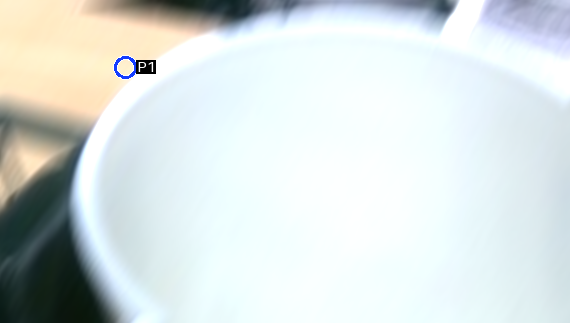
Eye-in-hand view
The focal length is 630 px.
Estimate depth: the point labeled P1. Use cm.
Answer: The camera is 39.2 centimeters from the point labeled P1.
